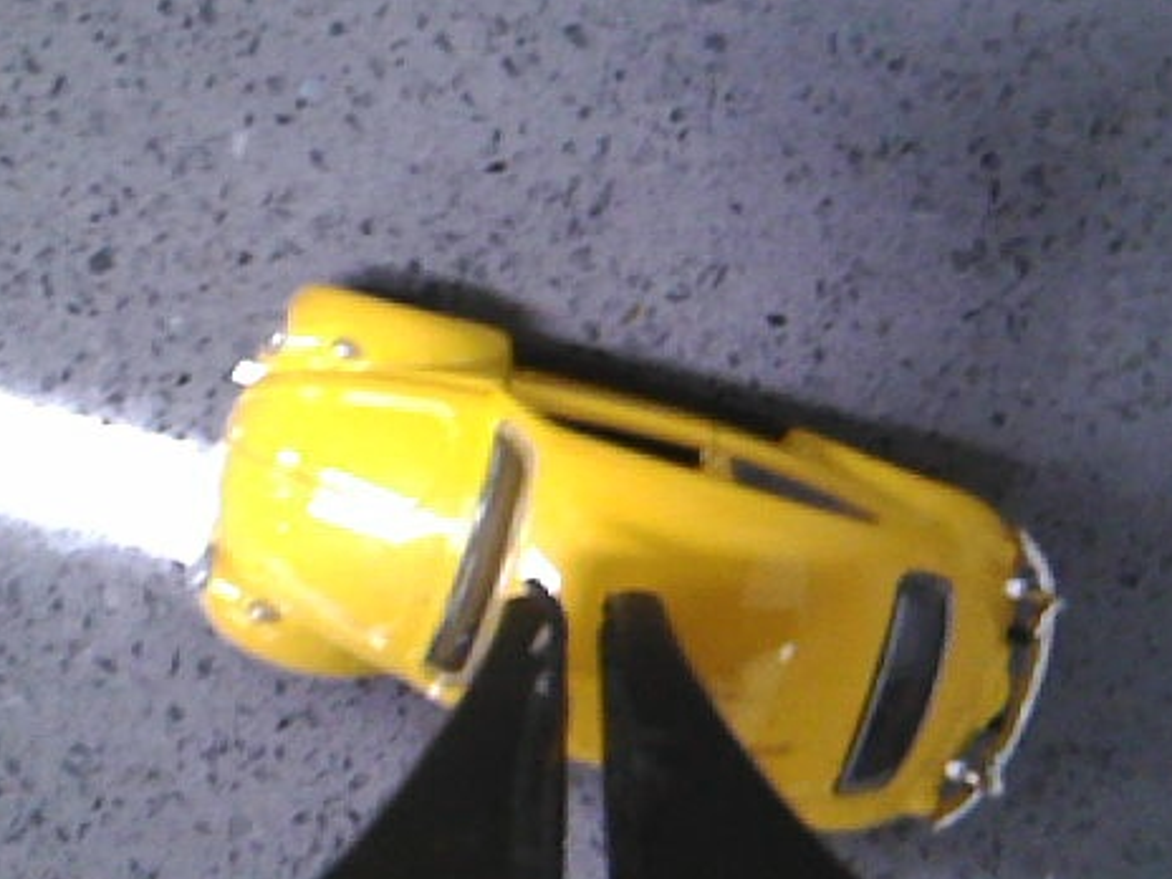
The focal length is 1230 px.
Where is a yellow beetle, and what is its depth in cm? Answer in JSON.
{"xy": [862, 615], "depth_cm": 13.8}
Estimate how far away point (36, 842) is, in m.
0.17
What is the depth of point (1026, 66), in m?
0.17
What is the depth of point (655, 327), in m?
0.17
